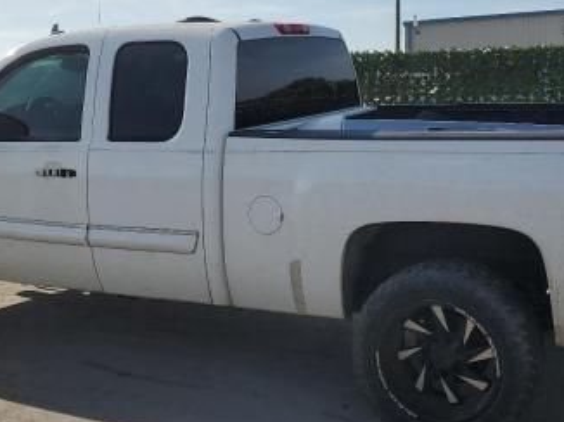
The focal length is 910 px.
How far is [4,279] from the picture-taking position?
5700mm

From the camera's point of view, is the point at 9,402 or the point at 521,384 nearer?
the point at 521,384

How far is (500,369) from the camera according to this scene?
3.96m

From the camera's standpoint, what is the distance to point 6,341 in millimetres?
6059

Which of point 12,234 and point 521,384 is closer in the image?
point 521,384

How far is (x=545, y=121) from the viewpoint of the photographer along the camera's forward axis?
5.64 meters

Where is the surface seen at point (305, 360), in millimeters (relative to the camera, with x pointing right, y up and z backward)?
(143, -913, -5560)

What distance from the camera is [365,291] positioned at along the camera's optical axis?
15.3 ft

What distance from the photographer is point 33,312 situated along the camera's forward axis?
6742 millimetres

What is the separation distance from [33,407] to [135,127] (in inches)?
63.0

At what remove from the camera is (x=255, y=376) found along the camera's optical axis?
526 cm

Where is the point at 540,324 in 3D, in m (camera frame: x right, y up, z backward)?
(1.24, -0.54, -4.35)

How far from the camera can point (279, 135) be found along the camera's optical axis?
4.48m

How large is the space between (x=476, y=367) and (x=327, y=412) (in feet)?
3.11

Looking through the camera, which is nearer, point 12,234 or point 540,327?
point 540,327

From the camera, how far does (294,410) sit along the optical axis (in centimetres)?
474

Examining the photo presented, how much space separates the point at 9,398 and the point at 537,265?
9.50 feet

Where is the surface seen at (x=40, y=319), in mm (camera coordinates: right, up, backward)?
(-1725, -773, -6549)

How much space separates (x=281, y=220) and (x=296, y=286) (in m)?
0.34

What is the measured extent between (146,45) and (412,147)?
1.81 m

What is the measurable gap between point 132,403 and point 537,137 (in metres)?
2.53
